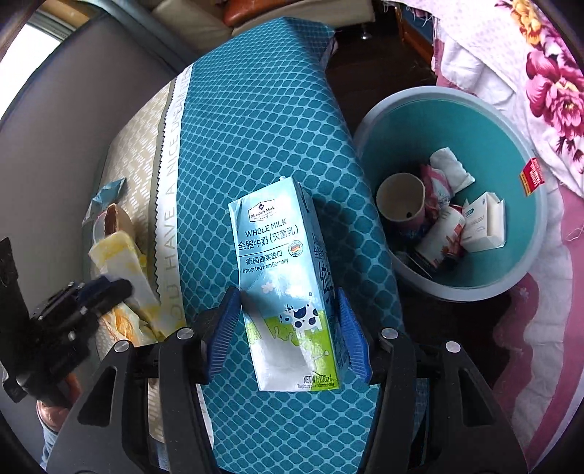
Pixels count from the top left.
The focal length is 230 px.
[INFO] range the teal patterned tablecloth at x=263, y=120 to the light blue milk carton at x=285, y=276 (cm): 16
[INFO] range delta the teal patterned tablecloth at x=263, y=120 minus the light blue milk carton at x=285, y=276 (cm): 8
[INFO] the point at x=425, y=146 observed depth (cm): 27
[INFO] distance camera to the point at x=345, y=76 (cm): 76
